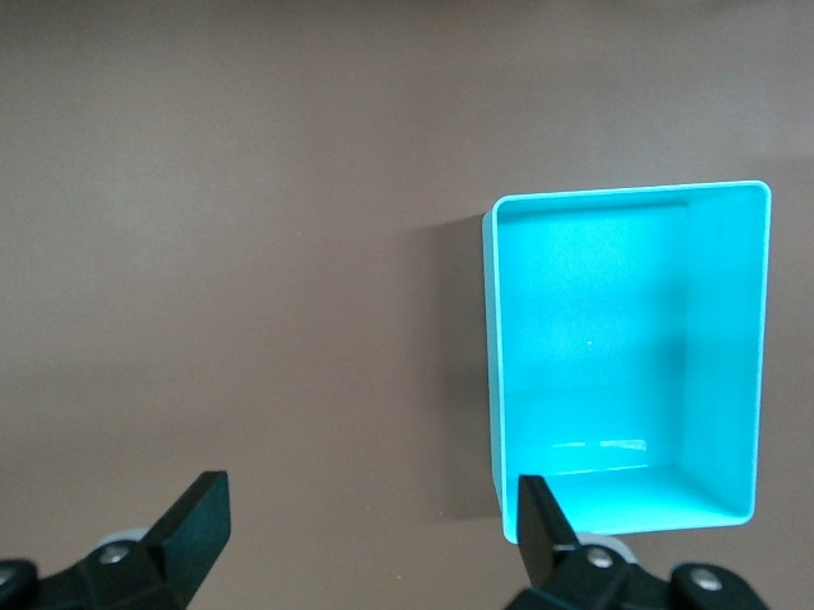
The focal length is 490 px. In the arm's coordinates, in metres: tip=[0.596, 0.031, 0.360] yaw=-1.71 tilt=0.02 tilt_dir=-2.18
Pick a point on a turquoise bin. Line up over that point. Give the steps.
Turquoise bin: pixel (626, 292)
Where the gripper would land: (389, 320)
Gap right in the picture ≈ 0.254 m
Gap up in the picture ≈ 0.026 m
Picture right, in the arm's axes = (cos(yaw), sin(yaw)) = (cos(-1.71), sin(-1.71)) = (-0.139, -0.990)
Picture up, in the arm's axes = (-sin(yaw), cos(yaw)) = (0.990, -0.139)
Move = gap right * picture right + gap up * picture up = 0.254 * (-0.139, -0.990) + 0.026 * (0.990, -0.139) = (-0.010, -0.255) m
Target = tip + move = (0.596, 0.031) + (-0.010, -0.255) = (0.586, -0.224) m
Distance to move = sqrt((-0.010)^2 + (-0.255)^2) = 0.255 m
Lined up before moving (within 0.02 m)? 0.255 >= 0.02, so no
